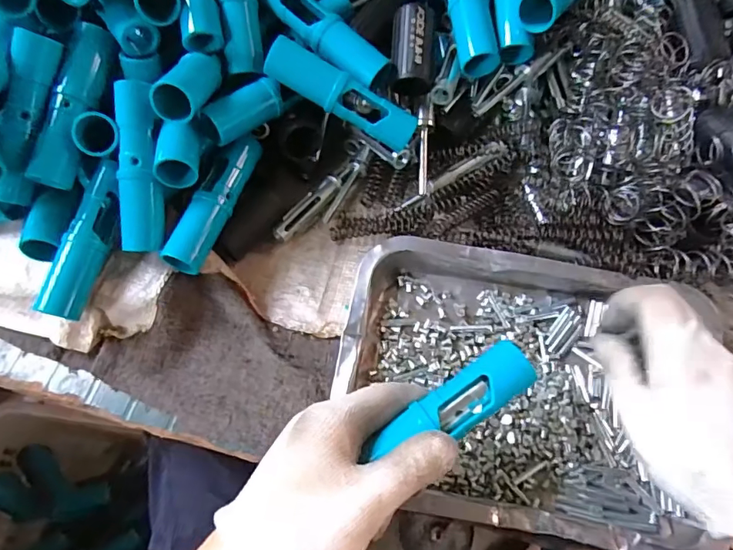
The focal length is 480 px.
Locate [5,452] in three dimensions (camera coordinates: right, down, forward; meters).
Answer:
(-0.502, 0.247, 0.669)

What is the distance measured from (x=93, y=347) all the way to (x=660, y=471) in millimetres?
392

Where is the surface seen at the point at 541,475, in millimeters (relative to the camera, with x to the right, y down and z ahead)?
(118, 135, 323)

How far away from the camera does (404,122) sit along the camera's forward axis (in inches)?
14.35

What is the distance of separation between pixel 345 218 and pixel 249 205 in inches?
3.19

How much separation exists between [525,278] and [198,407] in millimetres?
262

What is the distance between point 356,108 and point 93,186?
0.728ft

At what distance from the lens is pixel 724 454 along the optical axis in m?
0.244

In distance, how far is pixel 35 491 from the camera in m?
0.691

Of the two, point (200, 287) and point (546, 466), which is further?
point (200, 287)

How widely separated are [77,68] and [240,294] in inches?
7.87

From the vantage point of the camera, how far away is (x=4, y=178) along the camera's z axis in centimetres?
33.7

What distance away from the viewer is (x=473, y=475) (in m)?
0.323

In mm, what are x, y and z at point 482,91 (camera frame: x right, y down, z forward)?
(96, -153, 400)

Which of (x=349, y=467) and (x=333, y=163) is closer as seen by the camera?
(x=349, y=467)

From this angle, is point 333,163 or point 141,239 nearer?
point 141,239

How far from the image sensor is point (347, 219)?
0.412 metres

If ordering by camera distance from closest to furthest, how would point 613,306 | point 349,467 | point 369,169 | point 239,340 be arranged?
point 349,467
point 613,306
point 239,340
point 369,169

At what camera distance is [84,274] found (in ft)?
1.134

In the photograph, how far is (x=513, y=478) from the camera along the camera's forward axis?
1.054ft

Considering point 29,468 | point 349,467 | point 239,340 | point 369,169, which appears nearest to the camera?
point 349,467

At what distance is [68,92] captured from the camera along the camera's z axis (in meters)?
0.343

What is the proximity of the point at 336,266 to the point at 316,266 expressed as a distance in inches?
0.66
